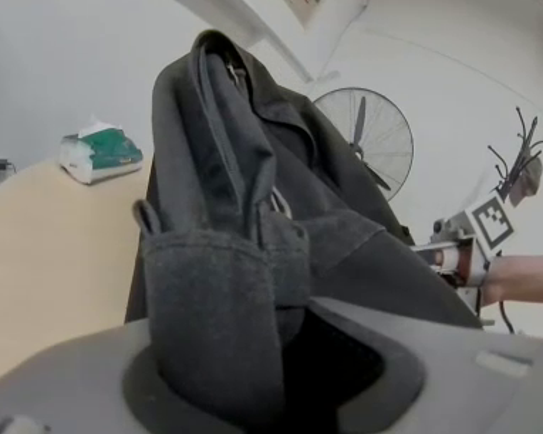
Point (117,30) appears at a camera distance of 57 centimeters.
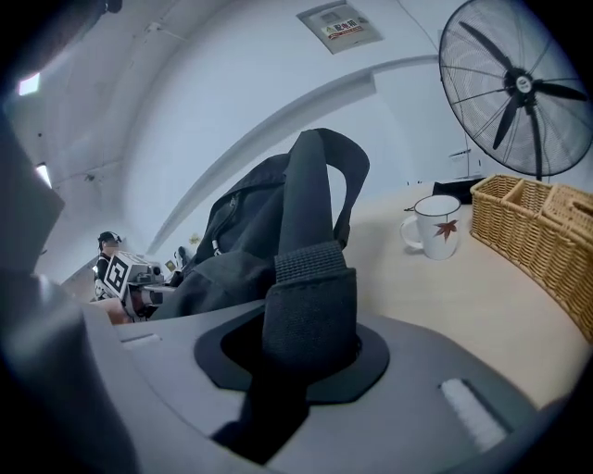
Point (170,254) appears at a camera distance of 217 centimeters.
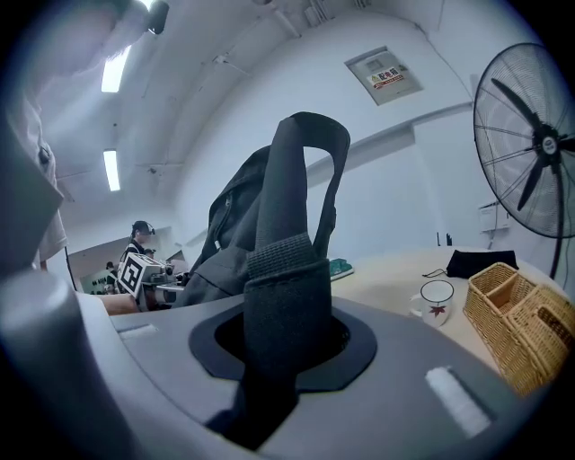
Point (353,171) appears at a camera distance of 107 centimeters.
